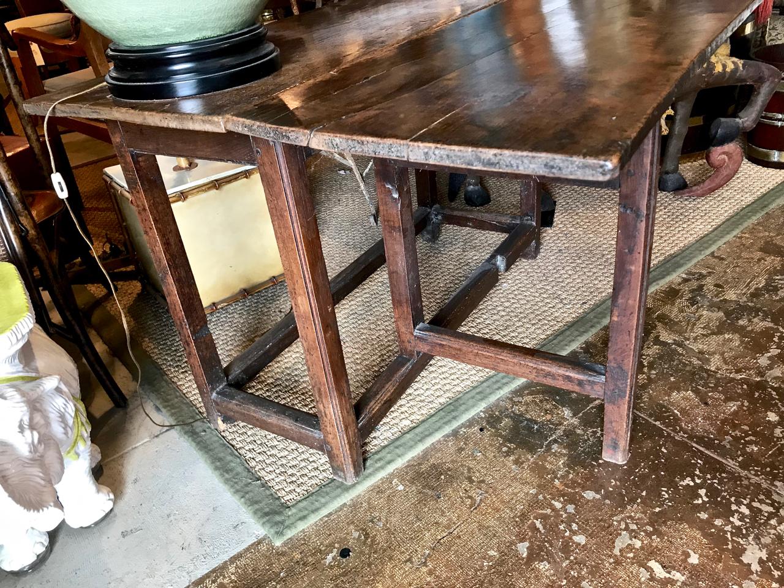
Q: For this image, determine the depth of the black lamp plinth. Reply in plain English.
A: Relative to the camera, the black lamp plinth sits at a depth of 1.8 meters.
Q: how big is the black lamp plinth lengthwise
Reply in plain English.
A: At its longest, the black lamp plinth measures roughly 0.3 meters.
